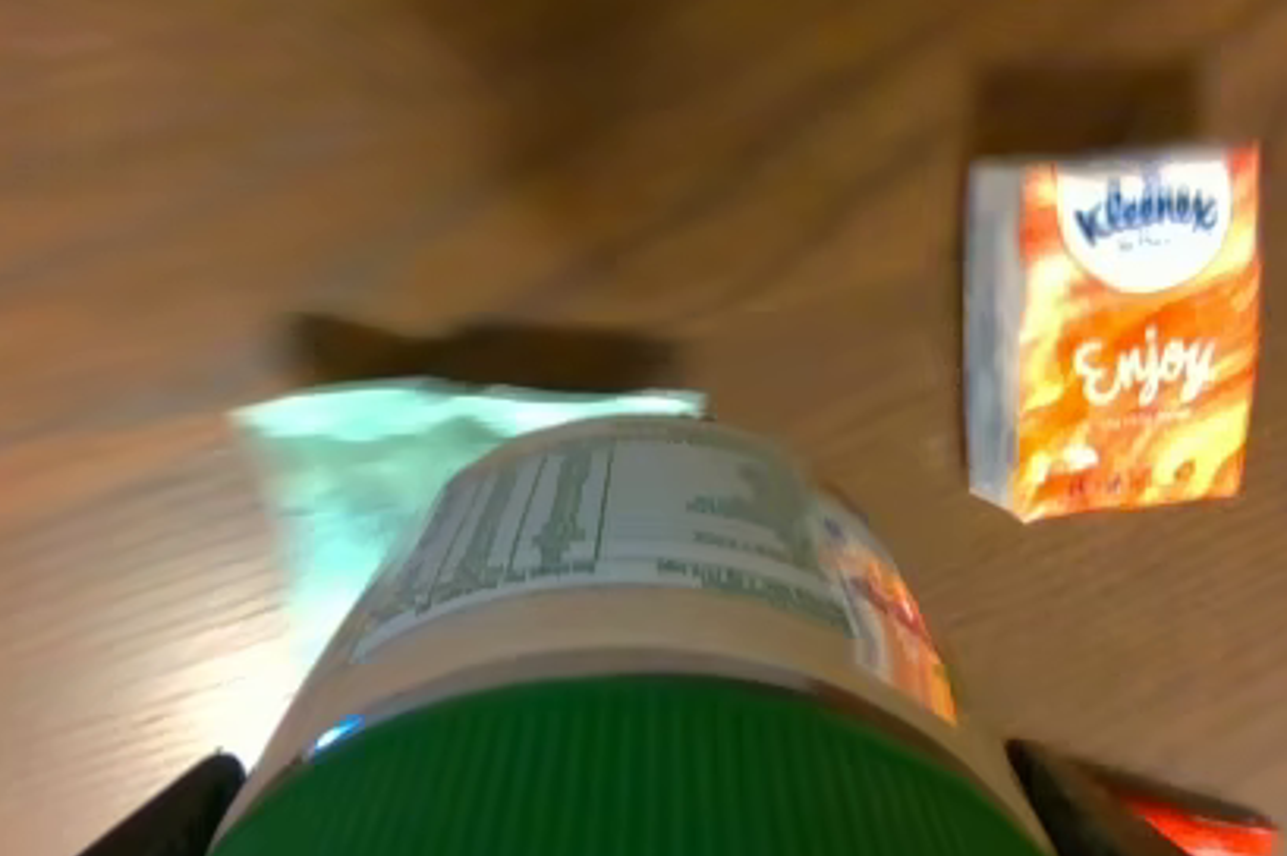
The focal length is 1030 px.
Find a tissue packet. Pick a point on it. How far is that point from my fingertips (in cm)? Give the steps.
Where the fingertips would meet: pixel (605, 845), depth ≈ 9.5 cm
Tissue packet: pixel (1109, 237), depth ≈ 19.6 cm
Forward = object depth - fingertip depth = 19.6 - 9.5 = 10.1 cm
Right of the fingertips ≈ 9.7 cm
Down from the fingertips ≈ -8.0 cm
Straight-line distance = √(forward² + right² + down²) = √(10.1² + 9.7² + (-8.0)²) = 16.1 cm
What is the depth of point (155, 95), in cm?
19.6
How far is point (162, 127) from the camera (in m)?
0.198
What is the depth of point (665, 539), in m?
0.086
